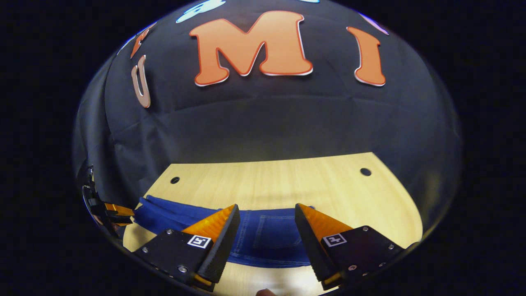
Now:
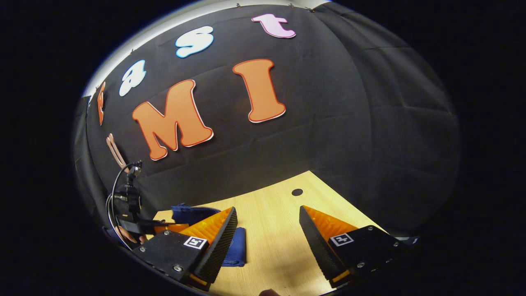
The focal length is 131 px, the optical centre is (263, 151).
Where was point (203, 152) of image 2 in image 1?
[285, 89]
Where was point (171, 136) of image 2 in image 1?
[247, 56]
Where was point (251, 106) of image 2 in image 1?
[360, 62]
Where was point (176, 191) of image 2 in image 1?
[215, 135]
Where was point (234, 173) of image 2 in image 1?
[311, 128]
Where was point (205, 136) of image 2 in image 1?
[300, 69]
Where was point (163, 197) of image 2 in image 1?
[188, 143]
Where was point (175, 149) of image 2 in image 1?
[245, 73]
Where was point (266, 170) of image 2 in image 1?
[343, 137]
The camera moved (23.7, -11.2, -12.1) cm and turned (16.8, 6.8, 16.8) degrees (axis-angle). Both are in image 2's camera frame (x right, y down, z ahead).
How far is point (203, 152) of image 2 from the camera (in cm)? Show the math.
In image 1: (285, 89)
Lens distortion: too large to triangulate
Depth ≈ 52.5 cm
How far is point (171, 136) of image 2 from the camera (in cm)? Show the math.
In image 1: (247, 56)
Lens distortion: too large to triangulate
Depth ≈ 46.2 cm
